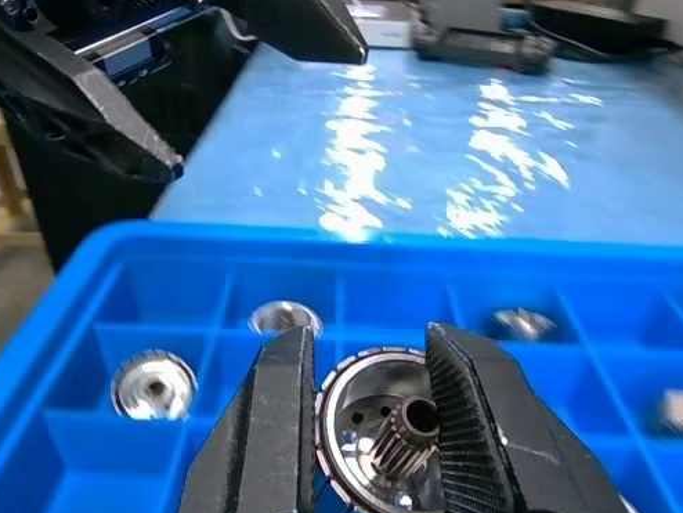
(1) Estimate the distance between the camera and the roller at column 382, row 473.
Solution: 3.5 inches.
(2) Is the spot at pixel column 234, row 280 nearer than 5 inches to the camera or not?
Solution: No.
(3) Which is the closer of the two, the spot at pixel column 571, row 138 or the spot at pixel column 191, row 479?
Solution: The spot at pixel column 191, row 479.
(4) What is the distance between the spot at pixel column 650, row 468 and the roller at column 382, row 473, measured point to point?
Solution: 5.8 inches.
